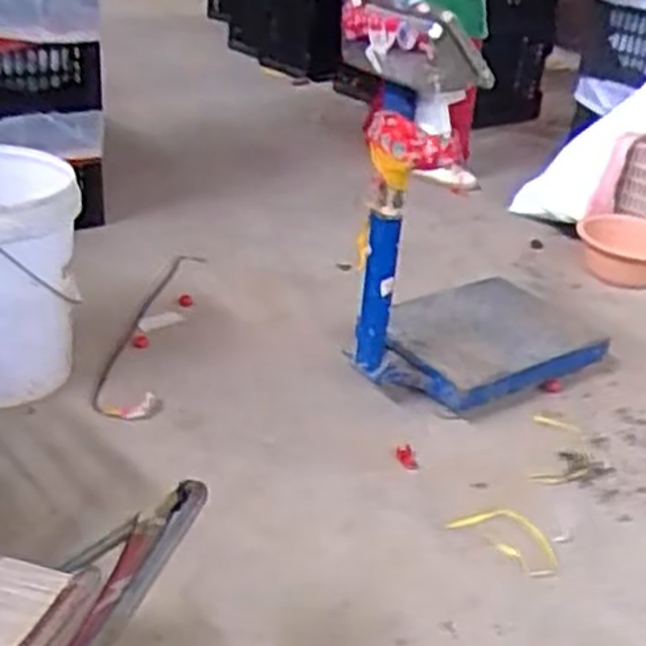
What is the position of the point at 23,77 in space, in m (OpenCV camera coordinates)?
(-0.614, -0.502, 1.891)

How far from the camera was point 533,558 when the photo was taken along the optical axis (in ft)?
4.32

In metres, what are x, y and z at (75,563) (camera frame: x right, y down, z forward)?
(-0.264, 0.257, 0.964)

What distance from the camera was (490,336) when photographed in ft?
5.74

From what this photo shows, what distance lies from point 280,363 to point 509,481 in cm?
48.2

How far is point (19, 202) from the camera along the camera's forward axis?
1347 millimetres

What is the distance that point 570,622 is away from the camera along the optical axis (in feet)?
3.98

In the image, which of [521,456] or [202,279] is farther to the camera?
[202,279]

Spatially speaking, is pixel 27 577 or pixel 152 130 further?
pixel 152 130

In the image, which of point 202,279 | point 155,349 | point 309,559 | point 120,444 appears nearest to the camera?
point 309,559

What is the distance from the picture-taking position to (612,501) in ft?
4.77

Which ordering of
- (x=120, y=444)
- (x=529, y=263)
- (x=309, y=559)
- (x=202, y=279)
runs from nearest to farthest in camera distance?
(x=309, y=559) < (x=120, y=444) < (x=202, y=279) < (x=529, y=263)

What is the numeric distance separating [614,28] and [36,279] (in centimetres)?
194.1

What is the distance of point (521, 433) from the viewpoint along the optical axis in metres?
1.59

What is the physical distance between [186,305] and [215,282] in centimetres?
13.9

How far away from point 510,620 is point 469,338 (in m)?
0.64

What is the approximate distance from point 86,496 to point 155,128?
160.6cm

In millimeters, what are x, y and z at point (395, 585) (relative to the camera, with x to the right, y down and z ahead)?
(99, 358, 1235)

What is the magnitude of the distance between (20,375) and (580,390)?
1.01 metres

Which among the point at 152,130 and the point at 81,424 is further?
the point at 152,130

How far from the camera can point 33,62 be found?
6.142 feet

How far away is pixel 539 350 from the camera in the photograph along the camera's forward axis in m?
1.71

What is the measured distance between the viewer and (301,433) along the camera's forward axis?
1.50 metres
